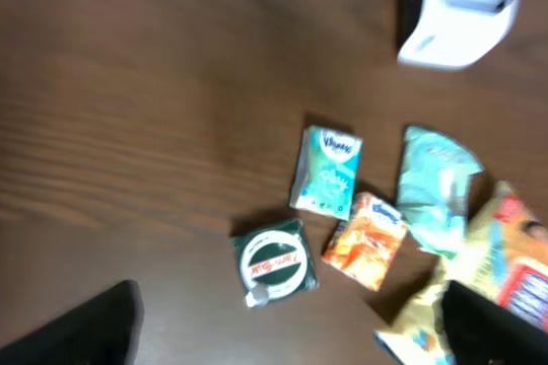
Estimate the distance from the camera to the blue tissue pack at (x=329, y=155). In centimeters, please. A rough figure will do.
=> 29
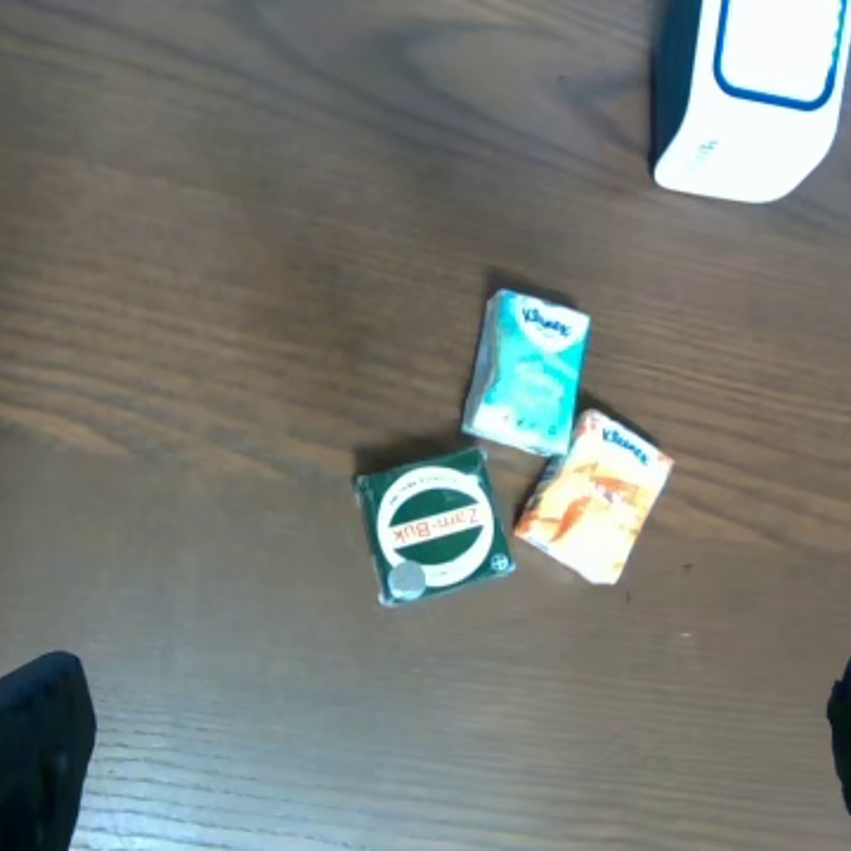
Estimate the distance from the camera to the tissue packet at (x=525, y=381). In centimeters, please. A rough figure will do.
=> 38
